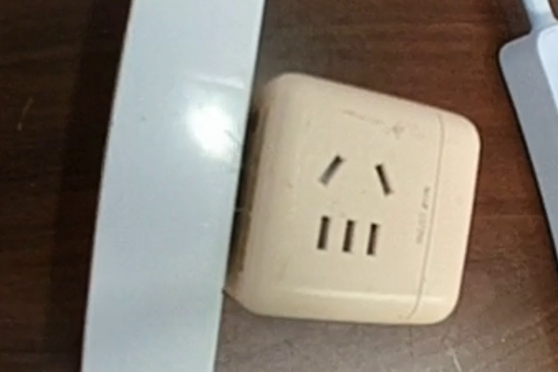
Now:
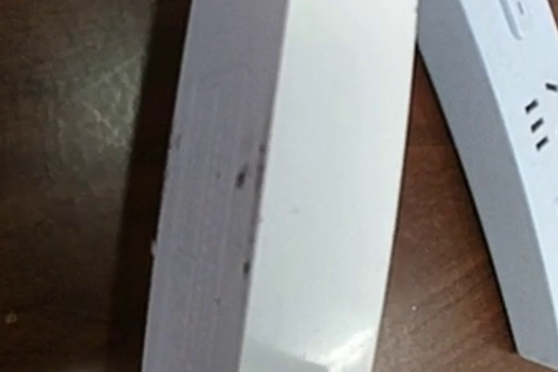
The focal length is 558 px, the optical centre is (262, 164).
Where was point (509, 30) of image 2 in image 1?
out of view
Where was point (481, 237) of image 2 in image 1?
out of view
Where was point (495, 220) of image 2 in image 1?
out of view
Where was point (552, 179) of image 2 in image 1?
out of view
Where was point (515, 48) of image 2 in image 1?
out of view
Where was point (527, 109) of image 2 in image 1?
out of view
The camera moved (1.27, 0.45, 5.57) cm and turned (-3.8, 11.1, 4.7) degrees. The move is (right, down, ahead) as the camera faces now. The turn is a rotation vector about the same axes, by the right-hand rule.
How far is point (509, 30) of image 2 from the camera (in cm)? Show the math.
Same point in image 1: out of view, so can't triangulate
Depth by eye ≈ 15.4 cm
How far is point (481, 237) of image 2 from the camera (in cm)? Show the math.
Same point in image 1: out of view, so can't triangulate
Depth by eye ≈ 18.7 cm
